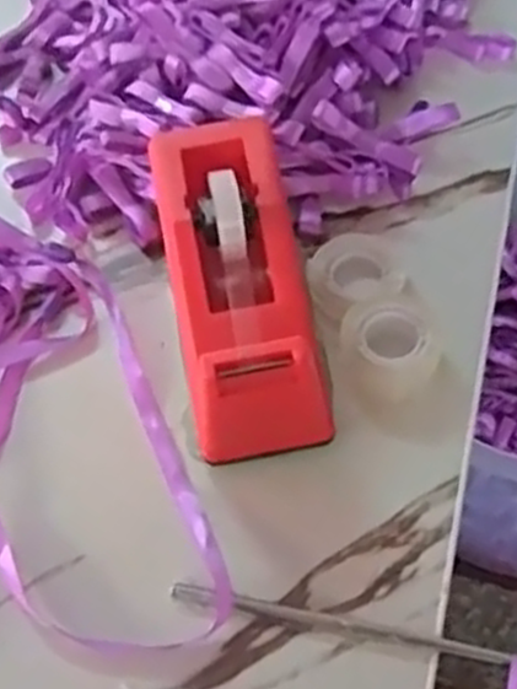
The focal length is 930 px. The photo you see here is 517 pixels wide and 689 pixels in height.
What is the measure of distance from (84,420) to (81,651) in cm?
11.5

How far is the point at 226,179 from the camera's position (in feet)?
1.372

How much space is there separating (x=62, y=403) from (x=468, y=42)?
0.323m

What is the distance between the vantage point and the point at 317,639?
37.7cm

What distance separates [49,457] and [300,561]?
13.1 cm

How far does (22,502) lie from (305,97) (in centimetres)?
26.1

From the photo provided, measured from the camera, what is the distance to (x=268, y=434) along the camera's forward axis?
40.5 cm

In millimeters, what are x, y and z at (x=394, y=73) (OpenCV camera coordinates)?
(78, -153, 549)

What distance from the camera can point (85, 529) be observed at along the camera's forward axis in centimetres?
41.7

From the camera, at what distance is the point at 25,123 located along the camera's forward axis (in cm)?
55.6

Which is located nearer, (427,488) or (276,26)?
(427,488)

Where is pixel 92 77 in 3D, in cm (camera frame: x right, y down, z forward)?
(-9.3, -14.9, 54.9)

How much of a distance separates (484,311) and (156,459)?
17.7 cm

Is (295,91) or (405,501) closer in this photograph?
(405,501)

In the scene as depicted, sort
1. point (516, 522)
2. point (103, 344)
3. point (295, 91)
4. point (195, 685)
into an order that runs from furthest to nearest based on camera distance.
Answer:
1. point (516, 522)
2. point (295, 91)
3. point (103, 344)
4. point (195, 685)

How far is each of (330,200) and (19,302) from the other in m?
0.172

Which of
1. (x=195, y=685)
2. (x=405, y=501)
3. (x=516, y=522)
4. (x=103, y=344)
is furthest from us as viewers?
(x=516, y=522)

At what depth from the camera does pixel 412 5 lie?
57.0 centimetres

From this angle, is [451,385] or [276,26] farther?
[276,26]

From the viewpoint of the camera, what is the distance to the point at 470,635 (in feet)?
3.642

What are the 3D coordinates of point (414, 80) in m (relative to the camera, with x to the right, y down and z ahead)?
(0.090, -0.150, 0.554)

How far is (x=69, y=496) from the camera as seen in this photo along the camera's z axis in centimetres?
42.9

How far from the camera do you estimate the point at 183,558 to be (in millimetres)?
399
